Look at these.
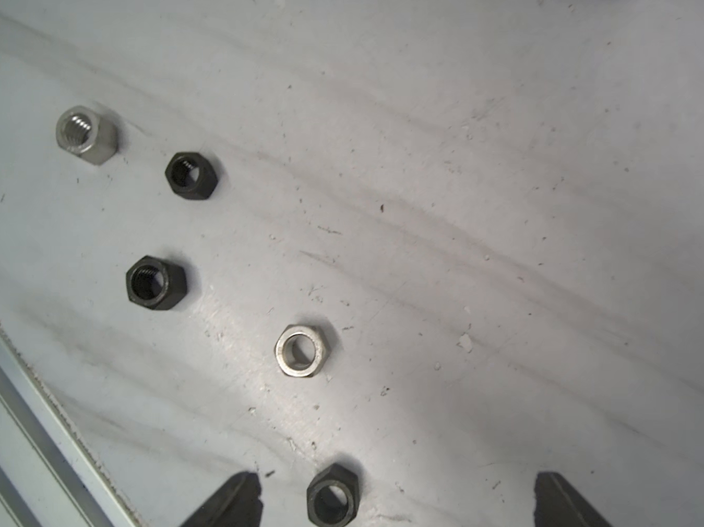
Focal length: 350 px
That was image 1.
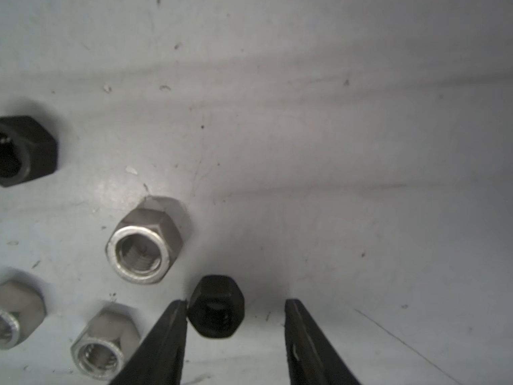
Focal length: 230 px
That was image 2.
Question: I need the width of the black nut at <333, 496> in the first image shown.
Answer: about 2.5 cm

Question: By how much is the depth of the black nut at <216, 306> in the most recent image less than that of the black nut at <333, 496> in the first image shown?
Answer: 7.9 cm

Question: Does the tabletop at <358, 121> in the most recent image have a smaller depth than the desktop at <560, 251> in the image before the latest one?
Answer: yes

